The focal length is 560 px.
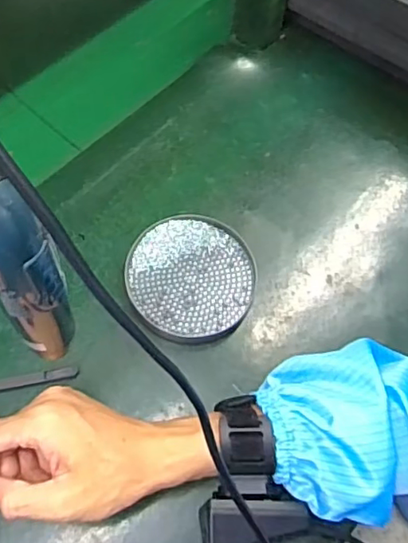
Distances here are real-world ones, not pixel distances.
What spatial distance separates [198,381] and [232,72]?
353 millimetres

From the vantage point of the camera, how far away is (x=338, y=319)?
494mm

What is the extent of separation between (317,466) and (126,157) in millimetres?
328

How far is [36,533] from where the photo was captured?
40.2cm

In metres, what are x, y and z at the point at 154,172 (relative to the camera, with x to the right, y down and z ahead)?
(-0.051, -0.101, 0.552)

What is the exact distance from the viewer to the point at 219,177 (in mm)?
556

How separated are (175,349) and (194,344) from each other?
0.62 inches

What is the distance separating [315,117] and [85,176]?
25.6 centimetres

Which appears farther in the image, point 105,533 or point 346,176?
point 346,176

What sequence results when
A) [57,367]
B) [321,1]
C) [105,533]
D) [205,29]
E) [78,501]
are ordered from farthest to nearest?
1. [205,29]
2. [321,1]
3. [57,367]
4. [105,533]
5. [78,501]

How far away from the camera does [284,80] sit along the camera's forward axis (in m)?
0.614

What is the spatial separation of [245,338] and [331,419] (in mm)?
106

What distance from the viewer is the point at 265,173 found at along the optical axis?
0.560 m

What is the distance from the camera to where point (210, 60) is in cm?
62.7

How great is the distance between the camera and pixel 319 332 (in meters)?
0.486

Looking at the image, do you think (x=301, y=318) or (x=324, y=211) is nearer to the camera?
(x=301, y=318)

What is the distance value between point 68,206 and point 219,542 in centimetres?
30.0

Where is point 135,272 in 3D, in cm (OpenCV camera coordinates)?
(-6.1, -0.1, 49.3)

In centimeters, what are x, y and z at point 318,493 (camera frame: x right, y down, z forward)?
(7.2, 13.9, 39.9)

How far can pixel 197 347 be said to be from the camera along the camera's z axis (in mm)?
472

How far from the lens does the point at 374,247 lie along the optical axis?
524 mm

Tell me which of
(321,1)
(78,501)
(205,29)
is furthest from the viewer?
(205,29)

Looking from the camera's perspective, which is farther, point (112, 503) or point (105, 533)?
point (105, 533)
